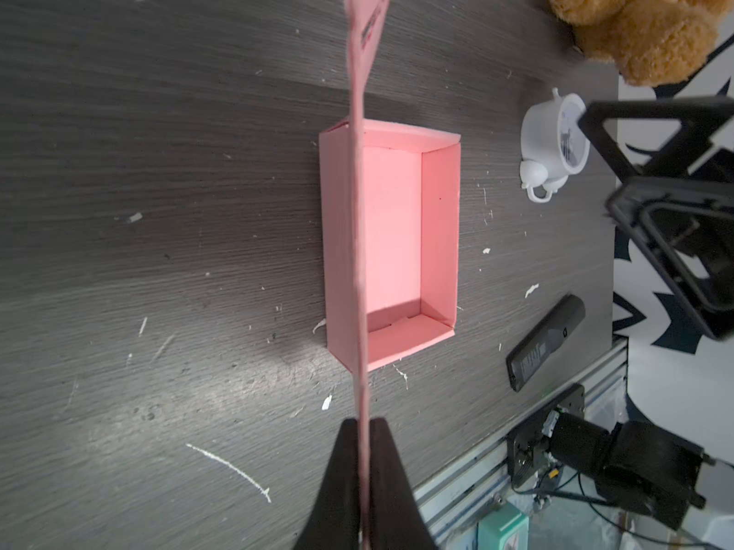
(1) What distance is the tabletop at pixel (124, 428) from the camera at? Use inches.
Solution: 6.9 in
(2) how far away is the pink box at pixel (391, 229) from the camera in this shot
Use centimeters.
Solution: 25.9 cm
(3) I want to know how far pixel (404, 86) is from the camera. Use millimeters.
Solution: 264 mm
